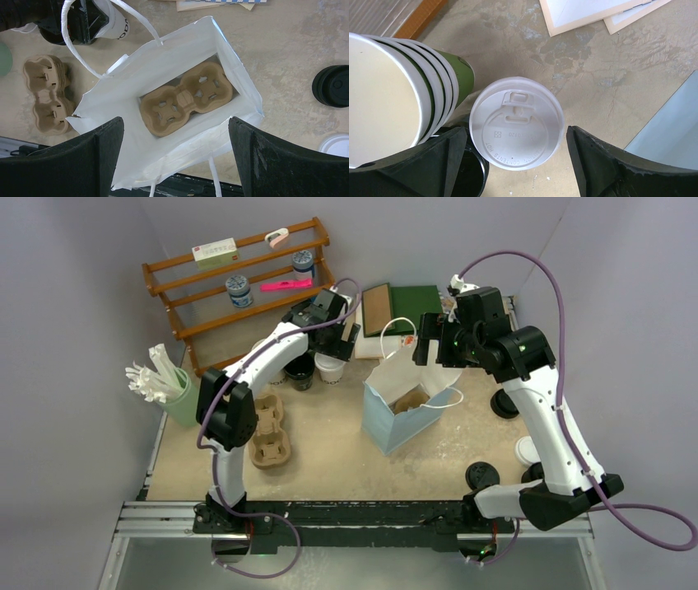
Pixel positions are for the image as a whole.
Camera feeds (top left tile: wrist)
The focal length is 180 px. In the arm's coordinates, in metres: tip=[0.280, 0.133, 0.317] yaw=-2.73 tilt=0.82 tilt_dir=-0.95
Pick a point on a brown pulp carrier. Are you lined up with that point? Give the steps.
Brown pulp carrier: at (187, 98)
Spot straight below the gripper: (204, 95)
Gap right in the picture: about -0.036 m
Gap up in the picture: about -0.005 m
Picture right, in the arm's axes = (cos(yaw), sin(yaw)) = (cos(-2.73), sin(-2.73)) = (-0.916, -0.400)
Picture up, in the arm's axes = (-sin(yaw), cos(yaw)) = (0.400, -0.916)
Move = gap right * picture right + gap up * picture up = -0.036 * (-0.916, -0.400) + (-0.005) * (0.400, -0.916) = (0.031, 0.019) m
New position = tip + move = (0.280, 0.133) + (0.031, 0.019) = (0.311, 0.152) m
Length of the move = sqrt(0.031^2 + 0.019^2) = 0.036 m
Lined up (within 0.02 m)? 0.036 >= 0.02, so no
